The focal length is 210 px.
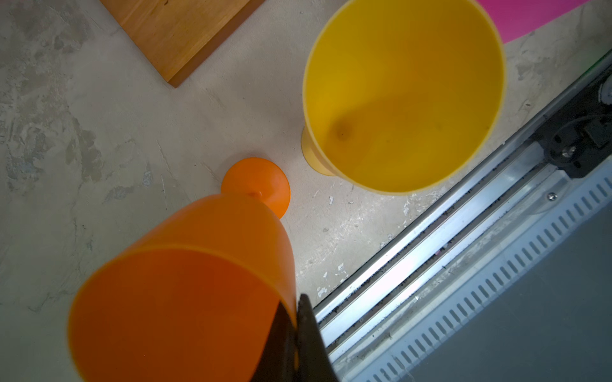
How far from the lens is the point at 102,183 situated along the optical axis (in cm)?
26.1

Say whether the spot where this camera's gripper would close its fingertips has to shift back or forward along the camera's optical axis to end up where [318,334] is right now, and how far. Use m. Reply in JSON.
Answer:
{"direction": "back", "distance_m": 0.023}

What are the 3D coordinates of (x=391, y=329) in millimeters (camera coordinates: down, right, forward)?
(168, 120, 264)

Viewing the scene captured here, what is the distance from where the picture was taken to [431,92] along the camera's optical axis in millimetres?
118

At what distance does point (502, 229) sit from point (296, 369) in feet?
1.043

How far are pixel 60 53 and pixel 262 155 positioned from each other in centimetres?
26.5

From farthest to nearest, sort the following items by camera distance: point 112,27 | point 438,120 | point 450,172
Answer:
1. point 112,27
2. point 438,120
3. point 450,172

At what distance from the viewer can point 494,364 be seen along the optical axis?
0.869 ft

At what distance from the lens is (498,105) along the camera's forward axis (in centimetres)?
8.9

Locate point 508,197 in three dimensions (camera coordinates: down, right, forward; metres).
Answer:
(0.014, 0.262, 0.261)

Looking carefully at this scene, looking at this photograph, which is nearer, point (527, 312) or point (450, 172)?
point (450, 172)

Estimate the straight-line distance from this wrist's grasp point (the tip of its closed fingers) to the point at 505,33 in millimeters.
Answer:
179

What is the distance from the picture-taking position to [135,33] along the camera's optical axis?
0.755 ft

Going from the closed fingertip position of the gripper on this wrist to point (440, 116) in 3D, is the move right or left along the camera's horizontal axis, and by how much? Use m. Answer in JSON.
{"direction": "right", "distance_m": 0.079}

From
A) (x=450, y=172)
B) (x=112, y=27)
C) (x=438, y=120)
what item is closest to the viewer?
(x=450, y=172)

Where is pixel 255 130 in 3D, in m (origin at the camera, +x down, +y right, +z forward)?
(-0.060, -0.046, 0.255)

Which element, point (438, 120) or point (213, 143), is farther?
point (213, 143)

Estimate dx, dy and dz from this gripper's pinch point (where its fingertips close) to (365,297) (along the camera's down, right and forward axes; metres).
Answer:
(0.081, 0.091, 0.173)

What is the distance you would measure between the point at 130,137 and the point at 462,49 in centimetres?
31.7

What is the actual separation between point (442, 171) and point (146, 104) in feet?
0.989

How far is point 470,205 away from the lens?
0.851 feet

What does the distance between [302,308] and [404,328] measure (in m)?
0.257

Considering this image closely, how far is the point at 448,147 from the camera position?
0.102 metres

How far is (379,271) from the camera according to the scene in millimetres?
273

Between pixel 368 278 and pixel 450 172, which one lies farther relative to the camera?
pixel 368 278

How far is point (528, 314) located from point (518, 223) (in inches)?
4.17

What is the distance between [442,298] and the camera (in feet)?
0.862
